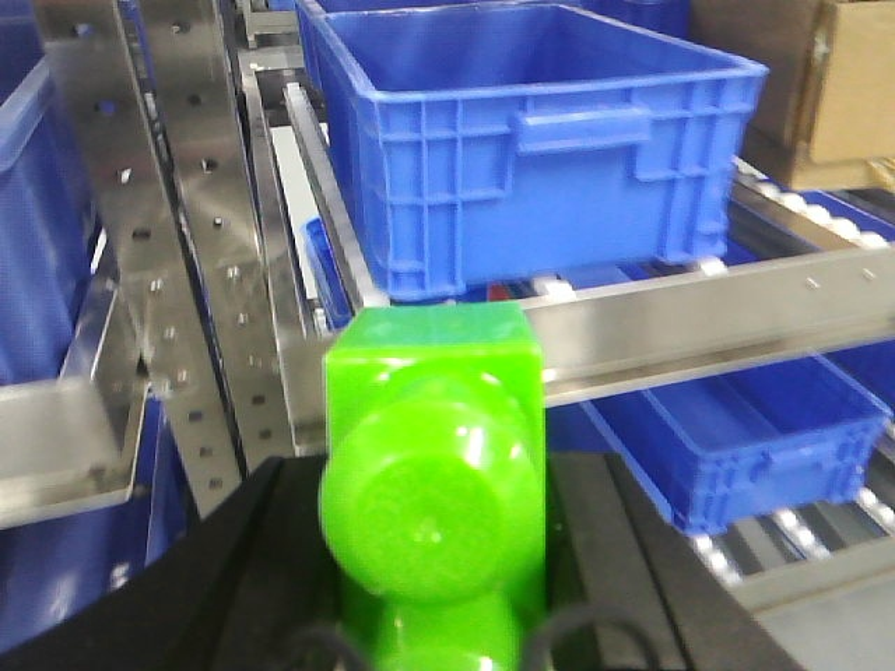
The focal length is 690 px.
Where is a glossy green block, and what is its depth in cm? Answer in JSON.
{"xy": [434, 488], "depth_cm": 8.6}
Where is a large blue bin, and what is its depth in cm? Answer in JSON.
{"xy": [513, 140], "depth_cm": 51.0}
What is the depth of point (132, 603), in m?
0.08
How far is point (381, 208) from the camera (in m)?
0.56
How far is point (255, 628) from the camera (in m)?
0.08
